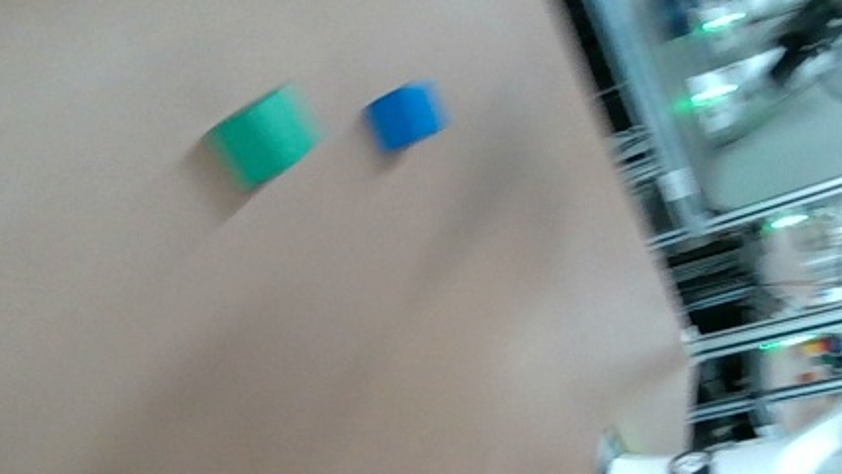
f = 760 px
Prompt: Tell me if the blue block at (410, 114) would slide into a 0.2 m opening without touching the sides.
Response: Yes.

